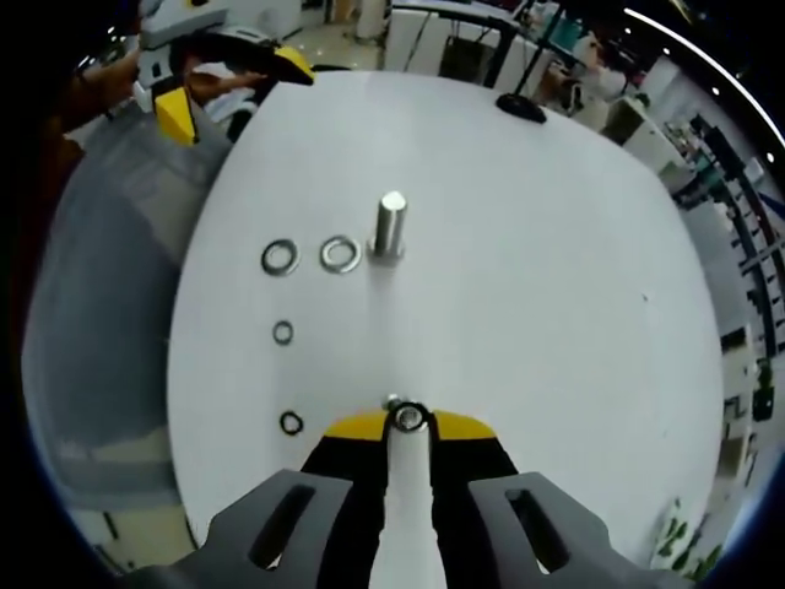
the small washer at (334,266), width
approx. 0.035 metres

